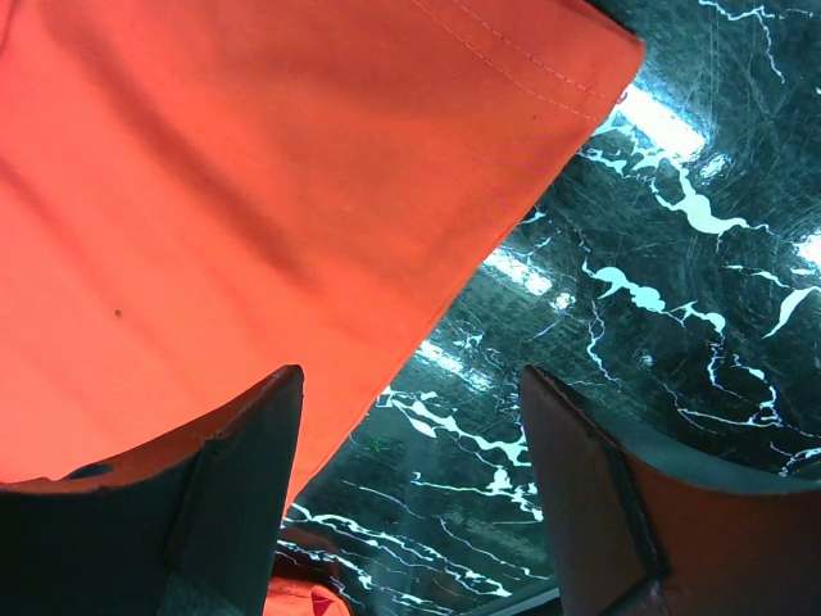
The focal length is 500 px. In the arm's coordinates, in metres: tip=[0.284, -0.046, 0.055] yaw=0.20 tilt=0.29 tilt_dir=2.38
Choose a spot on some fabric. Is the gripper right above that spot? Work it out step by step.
Fabric: at (249, 186)
Going straight down, the gripper lands at: (431, 295)
Gap right in the image ≈ -0.063 m
Gap up in the image ≈ 0.038 m
Image right, in the arm's axes = (cos(yaw), sin(yaw)) = (cos(0.20), sin(0.20)) = (0.980, 0.199)
Image up, in the arm's axes = (-sin(yaw), cos(yaw)) = (-0.199, 0.980)
Move = gap right × image right + gap up × image up = -0.063 × (0.980, 0.199) + 0.038 × (-0.199, 0.980) = (-0.069, 0.025) m
Target = tip + move = (0.284, -0.046) + (-0.069, 0.025) = (0.215, -0.021) m
Length of the move = √((-0.069)² + 0.025²) = 0.073 m
Lined up (within 0.02 m)? 0.073 ≥ 0.02, so no
